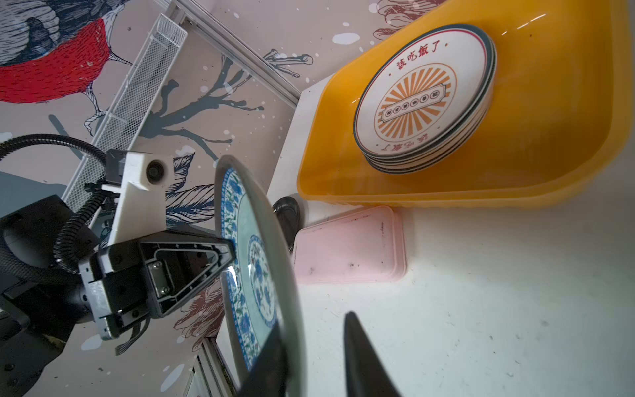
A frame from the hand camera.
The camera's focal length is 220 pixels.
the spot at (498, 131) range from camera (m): 0.247
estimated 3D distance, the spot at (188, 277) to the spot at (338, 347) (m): 0.219
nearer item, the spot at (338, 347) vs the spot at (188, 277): spot at (188, 277)
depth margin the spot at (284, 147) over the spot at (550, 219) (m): 0.461
